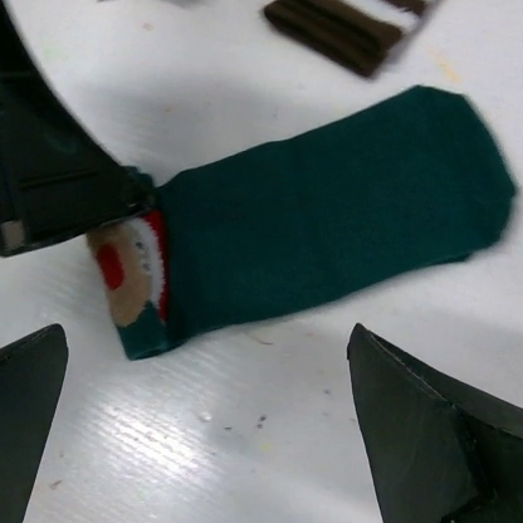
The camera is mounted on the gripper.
How wide does the teal sock at pixel (275, 230) measure?
[a] 8.5 centimetres [b] 15.8 centimetres
[a]
How long do you think the teal sock at pixel (275, 230) is?
[a] 9.5 centimetres [b] 19.3 centimetres
[b]
Estimate depth: the striped sock at pixel (353, 20).
[a] 11.0 centimetres [b] 24.0 centimetres [c] 35.6 centimetres [d] 16.2 centimetres
[b]
Estimate, in the real 3D scene, the distance from the teal sock at pixel (275, 230) to the striped sock at pixel (353, 20).
[a] 22.5 centimetres [b] 11.0 centimetres
[b]
Depth estimate for the teal sock at pixel (275, 230), please.
[a] 14.4 centimetres [b] 23.9 centimetres
[b]
